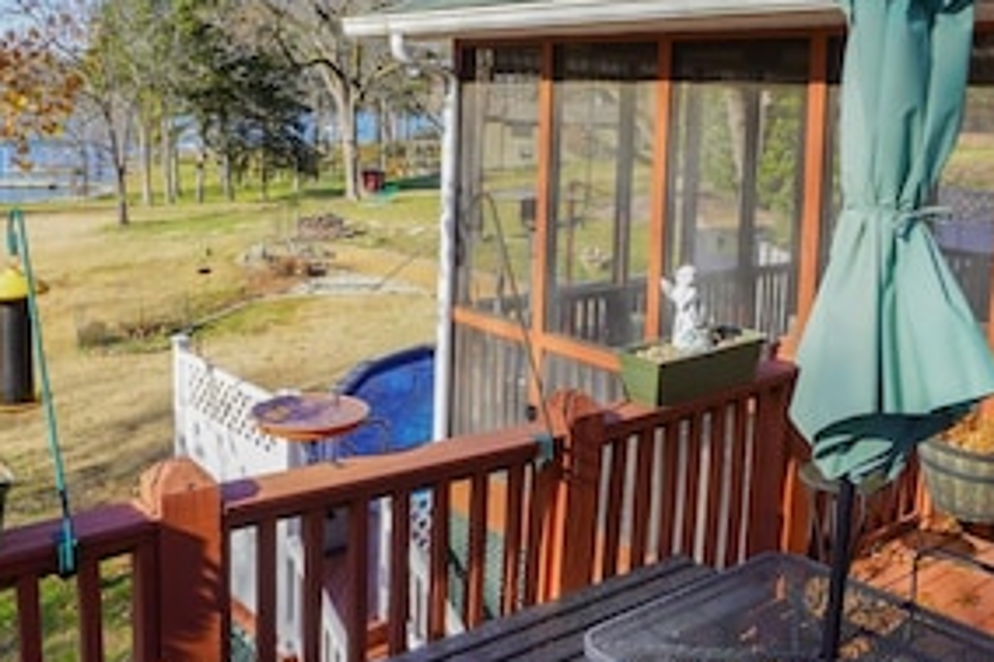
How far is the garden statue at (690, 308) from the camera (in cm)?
402.3
